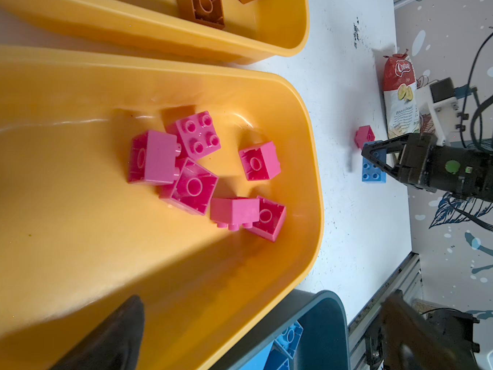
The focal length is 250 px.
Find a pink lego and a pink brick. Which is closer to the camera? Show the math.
Pink lego: at (260, 159), depth ≈ 23.8 cm
Pink brick: at (233, 212), depth ≈ 20.0 cm
Depths: 20.0 < 23.8
Closer to the camera: pink brick
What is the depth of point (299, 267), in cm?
21.6
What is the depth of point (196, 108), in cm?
21.1
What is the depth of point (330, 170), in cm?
39.0
